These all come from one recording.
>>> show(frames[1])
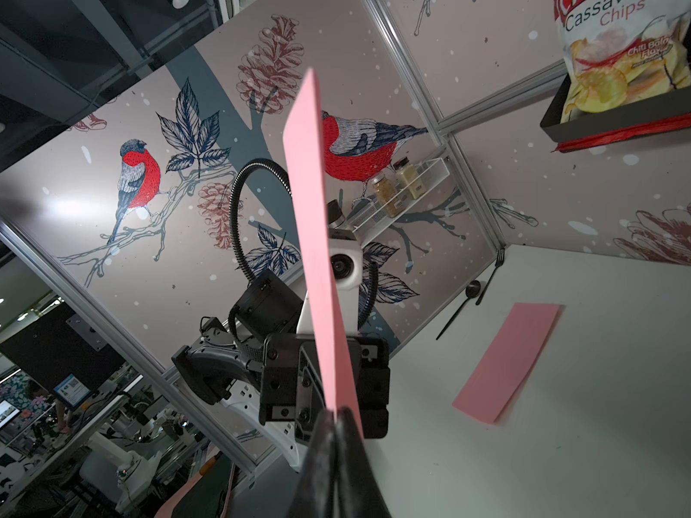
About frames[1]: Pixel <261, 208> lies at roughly 788 millimetres from the camera.
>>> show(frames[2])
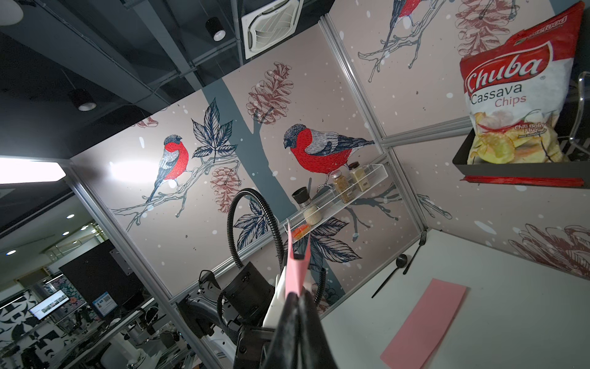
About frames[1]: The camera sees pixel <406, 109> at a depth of 868 millimetres.
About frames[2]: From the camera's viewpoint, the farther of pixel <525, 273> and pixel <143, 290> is pixel <143, 290>.
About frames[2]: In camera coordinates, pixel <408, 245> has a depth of 930 millimetres.
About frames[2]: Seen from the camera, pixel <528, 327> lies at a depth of 467 millimetres.
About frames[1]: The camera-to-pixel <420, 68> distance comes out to 823 millimetres.
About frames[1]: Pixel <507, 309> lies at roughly 751 millimetres from the camera.
